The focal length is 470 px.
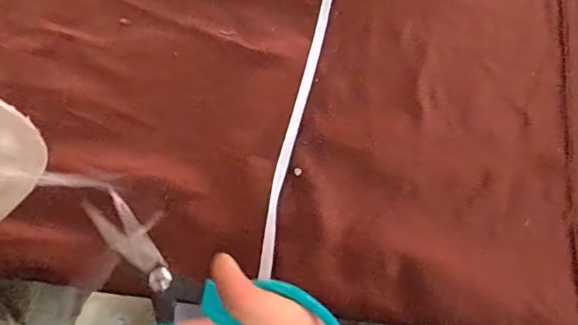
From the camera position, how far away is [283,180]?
1.315 ft

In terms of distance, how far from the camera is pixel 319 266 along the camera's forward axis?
14.94 inches

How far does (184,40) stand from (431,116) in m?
0.244

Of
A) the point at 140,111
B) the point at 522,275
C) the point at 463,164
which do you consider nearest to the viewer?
the point at 522,275

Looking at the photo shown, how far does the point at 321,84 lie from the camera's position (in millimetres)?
429

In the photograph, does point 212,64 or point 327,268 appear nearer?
point 327,268

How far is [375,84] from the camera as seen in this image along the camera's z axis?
42.5cm

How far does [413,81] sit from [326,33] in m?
0.095

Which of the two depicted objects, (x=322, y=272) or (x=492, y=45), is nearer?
(x=322, y=272)

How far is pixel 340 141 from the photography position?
1.350 ft

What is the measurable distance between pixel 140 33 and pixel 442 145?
30.6 centimetres

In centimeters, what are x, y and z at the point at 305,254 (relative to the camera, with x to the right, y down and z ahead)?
(1.5, 7.3, 38.3)

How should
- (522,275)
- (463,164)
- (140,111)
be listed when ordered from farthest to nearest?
1. (140,111)
2. (463,164)
3. (522,275)

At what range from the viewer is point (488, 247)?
14.16 inches

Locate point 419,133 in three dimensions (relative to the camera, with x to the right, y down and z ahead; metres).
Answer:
(0.116, -0.025, 0.406)

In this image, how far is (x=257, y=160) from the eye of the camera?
0.407 metres

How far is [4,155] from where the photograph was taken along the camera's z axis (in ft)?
0.591

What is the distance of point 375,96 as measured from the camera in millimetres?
421

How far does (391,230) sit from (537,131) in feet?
0.516

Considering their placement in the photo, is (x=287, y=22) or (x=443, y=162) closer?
(x=443, y=162)

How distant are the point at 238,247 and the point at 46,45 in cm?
27.4

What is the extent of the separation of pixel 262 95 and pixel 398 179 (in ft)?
0.470

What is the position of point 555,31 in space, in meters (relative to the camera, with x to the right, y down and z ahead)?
(0.253, -0.124, 0.405)
